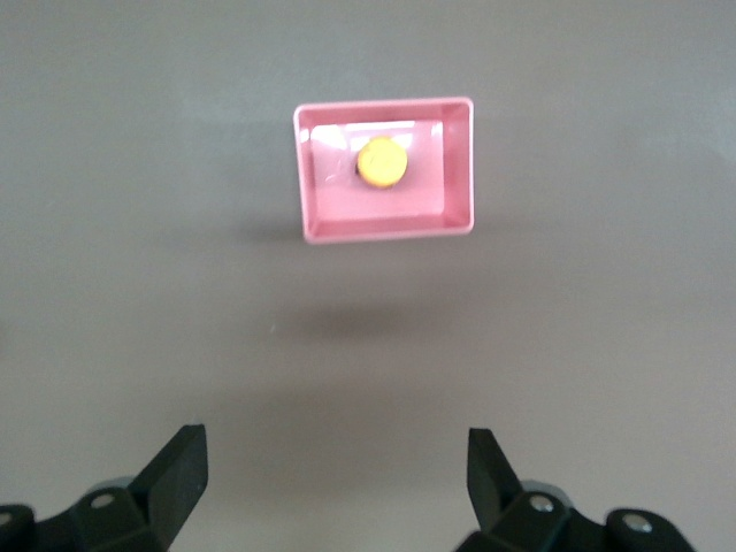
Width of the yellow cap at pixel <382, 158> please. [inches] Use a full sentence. The width across the yellow cap at pixel <382, 158> works out to 1.5 in.
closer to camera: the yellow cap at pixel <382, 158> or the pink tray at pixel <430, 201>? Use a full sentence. Of the yellow cap at pixel <382, 158> and the pink tray at pixel <430, 201>, the camera is closer to the yellow cap.
